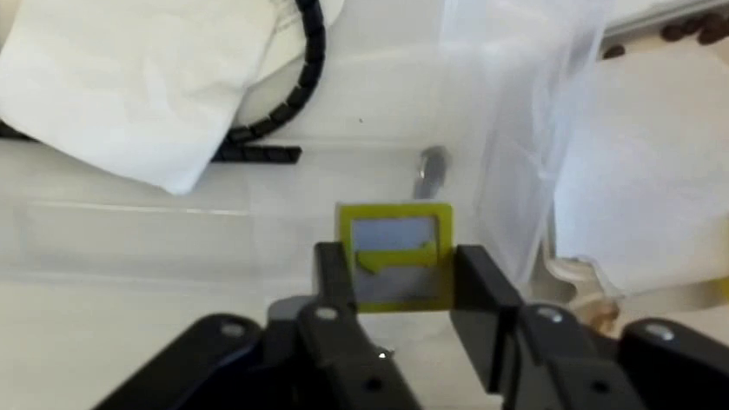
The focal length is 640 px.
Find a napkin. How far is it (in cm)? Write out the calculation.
Position in the image: (129, 56)
Edges: (21, 6), (238, 106)
Size in pixels = √((238 - 21)² + (106 - 6)²) = 239 px
True size ≈ 12.2 cm
Depth = focal length × true size / size in pixels = 640 × 12.2 / 239 = 32.7 cm
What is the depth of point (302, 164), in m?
0.374
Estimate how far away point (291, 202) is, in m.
0.388
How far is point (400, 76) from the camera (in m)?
0.345
